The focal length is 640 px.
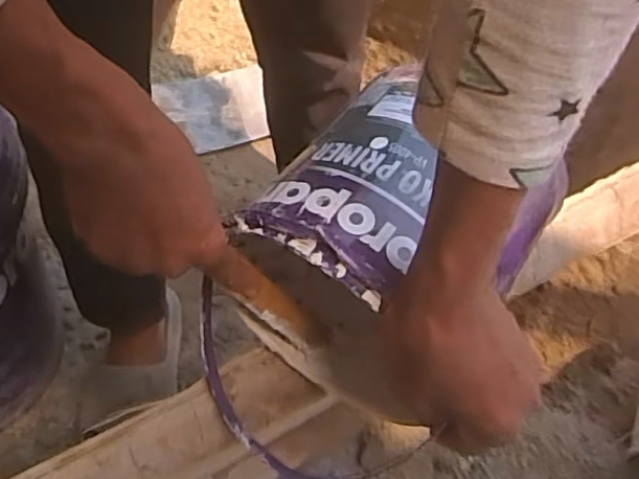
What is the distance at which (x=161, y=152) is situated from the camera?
33.5cm

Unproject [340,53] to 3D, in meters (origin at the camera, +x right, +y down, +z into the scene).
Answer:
(0.014, -0.156, 0.548)

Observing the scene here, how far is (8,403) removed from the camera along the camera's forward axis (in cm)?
70.0

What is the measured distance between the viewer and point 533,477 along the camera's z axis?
2.380 ft

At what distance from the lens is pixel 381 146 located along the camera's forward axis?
1.433ft

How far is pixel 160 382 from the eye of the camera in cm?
74.2

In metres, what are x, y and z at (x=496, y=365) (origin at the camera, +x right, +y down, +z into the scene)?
(0.089, 0.066, 0.359)

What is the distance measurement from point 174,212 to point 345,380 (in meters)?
0.23

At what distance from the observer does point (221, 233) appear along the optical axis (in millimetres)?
371

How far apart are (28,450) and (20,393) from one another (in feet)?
0.25

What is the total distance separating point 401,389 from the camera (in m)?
0.37

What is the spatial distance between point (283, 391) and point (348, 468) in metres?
0.28

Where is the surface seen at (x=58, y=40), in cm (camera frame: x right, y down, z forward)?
(-12.2, -9.3, 28.0)

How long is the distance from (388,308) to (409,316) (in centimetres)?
2.2

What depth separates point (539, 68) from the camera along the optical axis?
0.872ft

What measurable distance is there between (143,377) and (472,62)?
0.58 metres

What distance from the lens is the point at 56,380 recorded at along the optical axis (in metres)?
0.79
